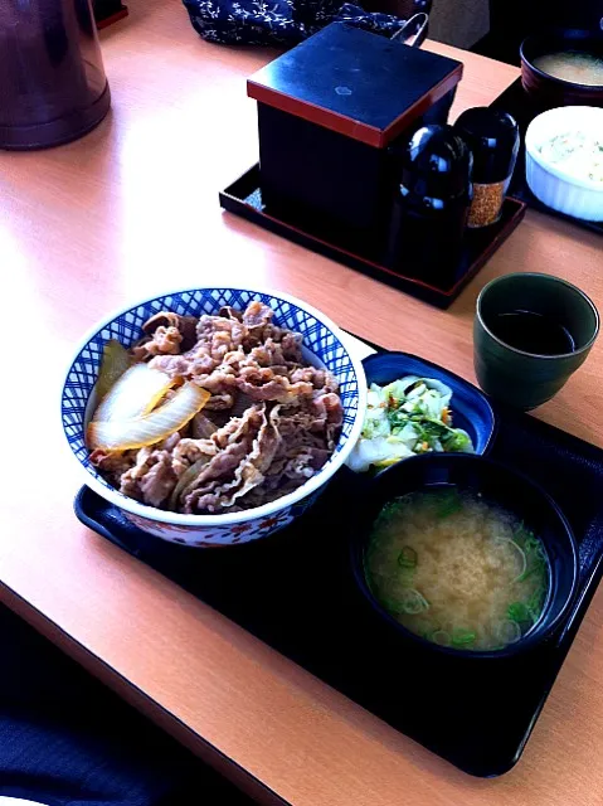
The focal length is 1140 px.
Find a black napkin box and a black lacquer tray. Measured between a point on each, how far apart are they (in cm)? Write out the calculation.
Black napkin box: at (345, 126), depth: about 71.3 cm
Black lacquer tray: at (366, 253), depth: about 76.6 cm
Gap across the image: about 7.4 cm
Depth gap = 76.6 - 71.3 = 5.3 cm
Total distance = sqrt(gap across the image^2 + depth gap^2) = sqrt(7.4^2 + 5.3^2) = 9.1 cm
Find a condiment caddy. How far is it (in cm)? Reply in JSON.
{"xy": [374, 164], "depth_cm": 72.2}
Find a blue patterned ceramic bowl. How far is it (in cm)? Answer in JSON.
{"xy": [197, 306], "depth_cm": 63.0}
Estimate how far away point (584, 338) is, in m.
0.654
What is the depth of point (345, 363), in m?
0.599
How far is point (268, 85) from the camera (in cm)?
73.5
